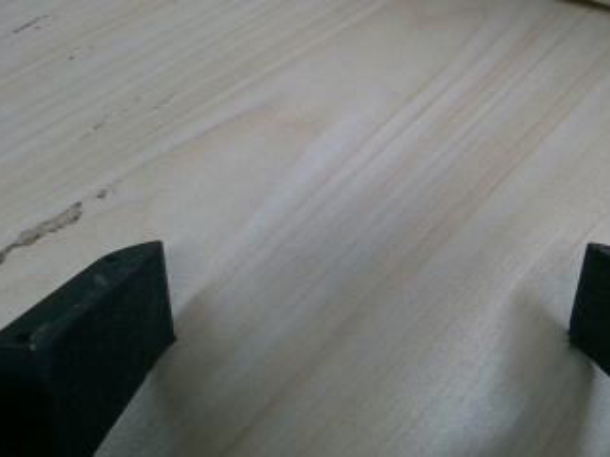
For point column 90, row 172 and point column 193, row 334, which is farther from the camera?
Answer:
That would be point column 90, row 172.
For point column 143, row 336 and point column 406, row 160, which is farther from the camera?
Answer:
That would be point column 406, row 160.
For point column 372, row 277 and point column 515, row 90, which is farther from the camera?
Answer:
That would be point column 515, row 90.
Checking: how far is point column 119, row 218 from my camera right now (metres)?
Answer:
Depth: 0.11 m.
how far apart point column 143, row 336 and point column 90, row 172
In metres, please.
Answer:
Looks like 0.07 m.
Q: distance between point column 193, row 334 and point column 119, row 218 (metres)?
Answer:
It comes to 0.04 m.
